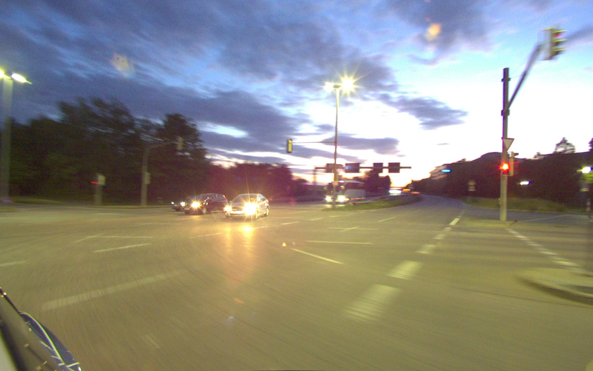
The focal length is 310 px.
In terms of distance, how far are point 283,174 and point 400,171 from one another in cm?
2421

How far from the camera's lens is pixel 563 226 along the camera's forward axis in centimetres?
1430

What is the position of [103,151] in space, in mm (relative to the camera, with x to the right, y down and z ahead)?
(-24357, -4184, 39737)

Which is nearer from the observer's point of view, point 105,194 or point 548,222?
point 548,222

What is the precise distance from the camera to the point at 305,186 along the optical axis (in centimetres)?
7355

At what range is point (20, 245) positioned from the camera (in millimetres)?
8845

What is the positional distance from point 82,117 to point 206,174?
18055 mm

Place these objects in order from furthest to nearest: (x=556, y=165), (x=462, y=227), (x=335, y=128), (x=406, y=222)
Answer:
(x=556, y=165) > (x=335, y=128) > (x=406, y=222) > (x=462, y=227)

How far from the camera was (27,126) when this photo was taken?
45497 mm

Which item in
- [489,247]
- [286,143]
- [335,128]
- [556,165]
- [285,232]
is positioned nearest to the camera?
[489,247]

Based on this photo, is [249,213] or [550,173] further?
[550,173]

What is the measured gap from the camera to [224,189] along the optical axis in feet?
169

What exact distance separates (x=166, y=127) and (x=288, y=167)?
28.3 metres

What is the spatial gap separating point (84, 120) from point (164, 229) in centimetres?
3774

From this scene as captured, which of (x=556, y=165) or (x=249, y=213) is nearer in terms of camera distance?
(x=249, y=213)

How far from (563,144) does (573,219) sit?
40.9 meters

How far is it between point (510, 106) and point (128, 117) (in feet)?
143

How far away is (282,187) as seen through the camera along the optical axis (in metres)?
64.4

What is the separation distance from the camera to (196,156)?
45.7 m

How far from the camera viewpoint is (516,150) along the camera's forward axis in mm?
15962

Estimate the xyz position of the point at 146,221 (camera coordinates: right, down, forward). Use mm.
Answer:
(-7761, 1936, 16439)

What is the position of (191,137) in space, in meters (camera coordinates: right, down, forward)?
(-14.29, -6.48, 43.86)

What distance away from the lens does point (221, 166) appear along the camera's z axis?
64.3 m
